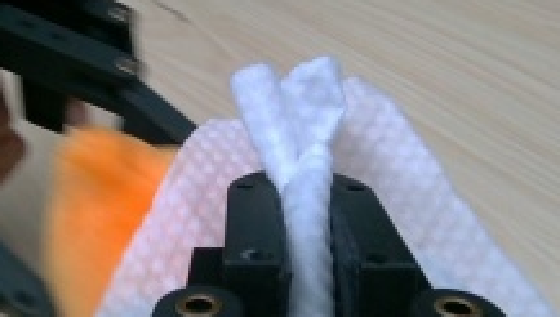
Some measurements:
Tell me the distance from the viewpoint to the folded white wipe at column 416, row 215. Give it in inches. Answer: 4.7
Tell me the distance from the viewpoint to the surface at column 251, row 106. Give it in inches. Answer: 4.9
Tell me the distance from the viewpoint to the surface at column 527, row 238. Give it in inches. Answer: 10.2
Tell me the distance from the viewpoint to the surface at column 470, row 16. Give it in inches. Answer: 15.5
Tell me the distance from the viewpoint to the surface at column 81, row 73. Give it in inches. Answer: 6.9
